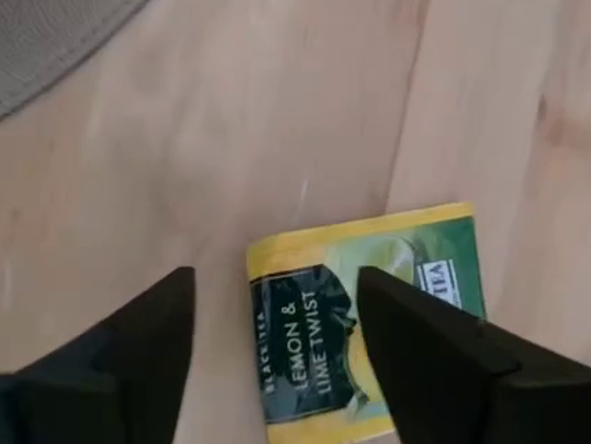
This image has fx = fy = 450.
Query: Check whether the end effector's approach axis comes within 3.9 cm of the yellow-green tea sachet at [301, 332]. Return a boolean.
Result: true
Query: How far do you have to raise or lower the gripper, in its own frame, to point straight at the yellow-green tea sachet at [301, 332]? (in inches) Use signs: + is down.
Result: 0.9
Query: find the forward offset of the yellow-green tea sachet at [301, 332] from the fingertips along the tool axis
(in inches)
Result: 0.6
